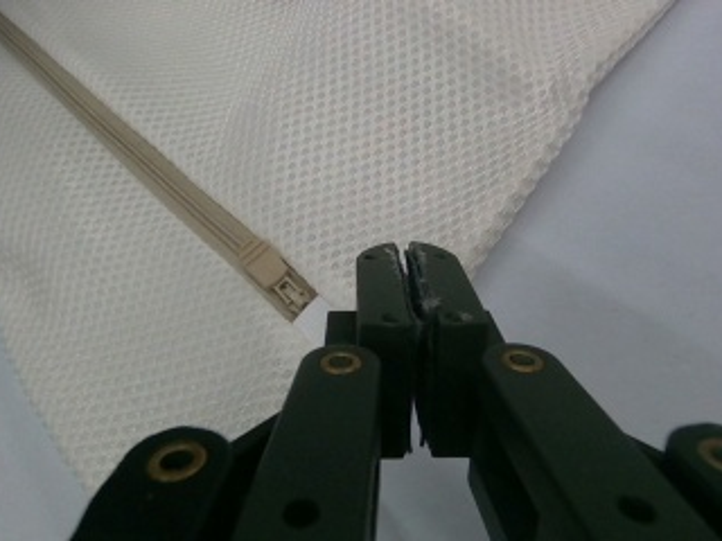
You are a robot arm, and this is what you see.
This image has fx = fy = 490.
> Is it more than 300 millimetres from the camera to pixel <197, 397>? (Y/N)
N
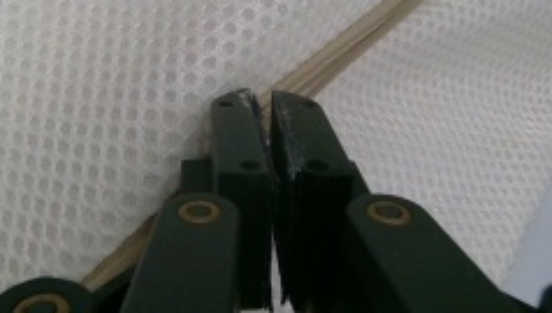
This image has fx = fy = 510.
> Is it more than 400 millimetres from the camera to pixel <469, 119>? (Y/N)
N
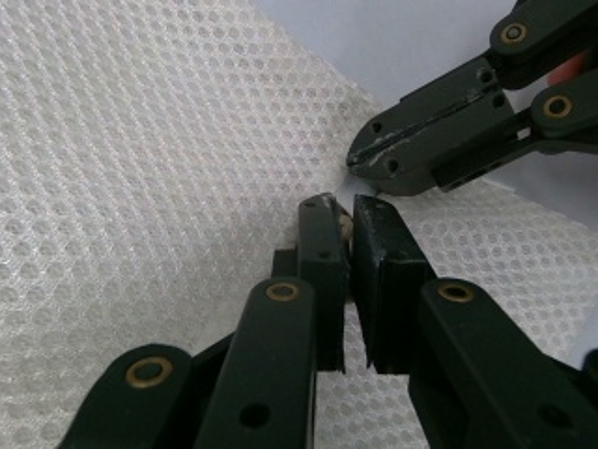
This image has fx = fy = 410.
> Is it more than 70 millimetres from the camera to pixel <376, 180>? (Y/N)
Y
